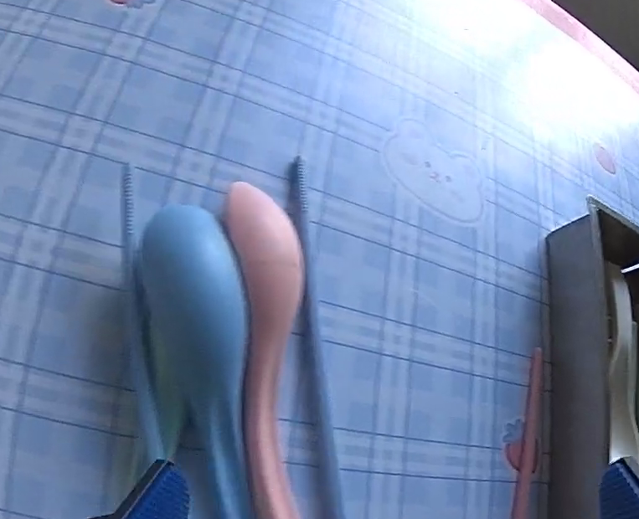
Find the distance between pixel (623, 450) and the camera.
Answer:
24.0 centimetres
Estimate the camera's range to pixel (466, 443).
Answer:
22.0 centimetres
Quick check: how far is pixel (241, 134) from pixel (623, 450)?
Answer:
26.1 centimetres
